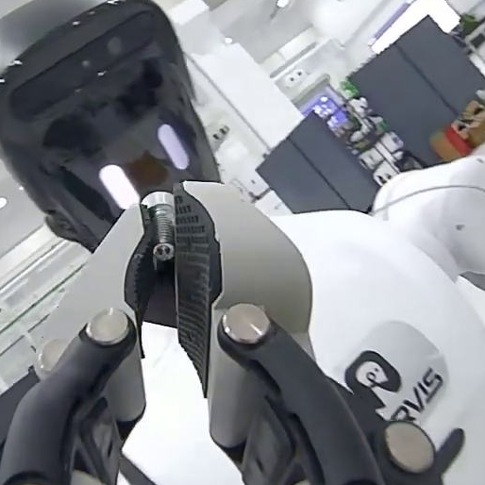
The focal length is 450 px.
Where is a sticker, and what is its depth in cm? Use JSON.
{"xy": [398, 368], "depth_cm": 28.2}
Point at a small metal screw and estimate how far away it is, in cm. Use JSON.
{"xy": [407, 441], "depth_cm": 7.0}
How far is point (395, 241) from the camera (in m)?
0.360
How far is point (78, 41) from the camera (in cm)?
28.4
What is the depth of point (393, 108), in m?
3.922
